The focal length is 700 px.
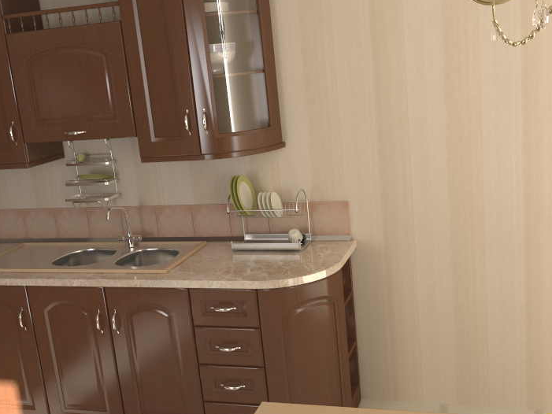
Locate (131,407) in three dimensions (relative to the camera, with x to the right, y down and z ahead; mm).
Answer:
(-653, 909, 3178)

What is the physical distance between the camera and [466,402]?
10.9ft

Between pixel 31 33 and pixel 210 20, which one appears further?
pixel 31 33

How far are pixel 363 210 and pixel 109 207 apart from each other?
134cm

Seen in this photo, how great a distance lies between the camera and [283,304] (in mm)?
2839

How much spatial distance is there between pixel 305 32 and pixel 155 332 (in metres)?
1.48

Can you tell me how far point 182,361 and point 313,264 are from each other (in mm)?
709

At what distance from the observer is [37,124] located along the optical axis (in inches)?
131

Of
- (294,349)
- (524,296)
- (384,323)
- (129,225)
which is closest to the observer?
(294,349)

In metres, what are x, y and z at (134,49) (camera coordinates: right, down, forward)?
(-0.62, -0.69, 3.08)

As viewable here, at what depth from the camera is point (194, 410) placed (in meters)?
3.08

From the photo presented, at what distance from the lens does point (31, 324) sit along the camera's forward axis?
324 centimetres

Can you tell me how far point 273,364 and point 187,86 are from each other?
124 cm

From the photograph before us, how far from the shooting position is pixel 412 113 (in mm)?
3073

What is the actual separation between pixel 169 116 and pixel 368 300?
1.27 meters

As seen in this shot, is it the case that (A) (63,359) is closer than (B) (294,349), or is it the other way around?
(B) (294,349)

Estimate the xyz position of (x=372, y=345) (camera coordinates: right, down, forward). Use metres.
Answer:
(0.47, 0.68, 3.40)

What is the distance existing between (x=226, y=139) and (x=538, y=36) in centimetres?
137

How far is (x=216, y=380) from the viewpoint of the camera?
9.89 feet

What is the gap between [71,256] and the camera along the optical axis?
3549 millimetres

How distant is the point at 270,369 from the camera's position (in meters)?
2.91

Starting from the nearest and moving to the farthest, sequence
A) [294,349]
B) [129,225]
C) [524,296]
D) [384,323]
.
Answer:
[294,349] < [524,296] < [384,323] < [129,225]
